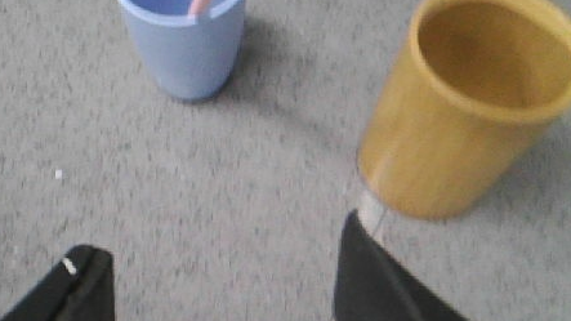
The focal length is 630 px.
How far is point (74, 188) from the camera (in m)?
0.409
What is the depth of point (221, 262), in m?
0.382
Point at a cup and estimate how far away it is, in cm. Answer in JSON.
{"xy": [491, 63], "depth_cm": 34.8}
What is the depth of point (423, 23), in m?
0.316
